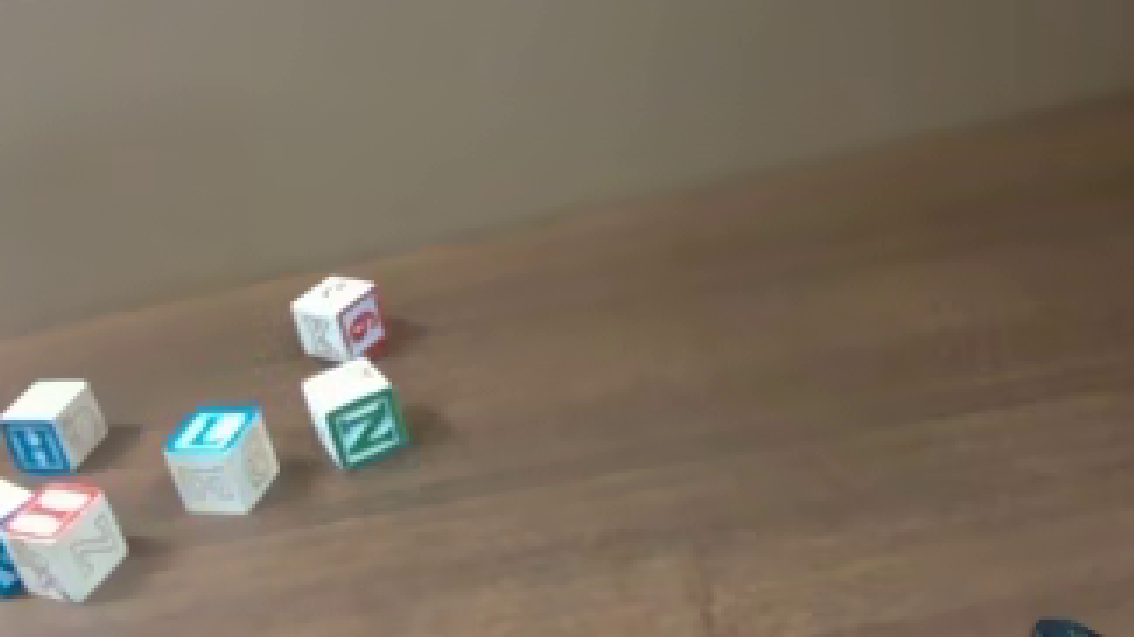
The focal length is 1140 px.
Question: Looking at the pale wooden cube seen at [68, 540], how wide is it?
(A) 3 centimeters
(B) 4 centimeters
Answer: (B)

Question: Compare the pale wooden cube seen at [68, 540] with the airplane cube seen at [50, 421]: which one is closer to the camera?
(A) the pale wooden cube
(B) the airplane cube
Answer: (A)

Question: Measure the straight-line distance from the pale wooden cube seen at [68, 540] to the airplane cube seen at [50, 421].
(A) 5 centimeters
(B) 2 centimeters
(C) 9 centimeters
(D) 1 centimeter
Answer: (C)

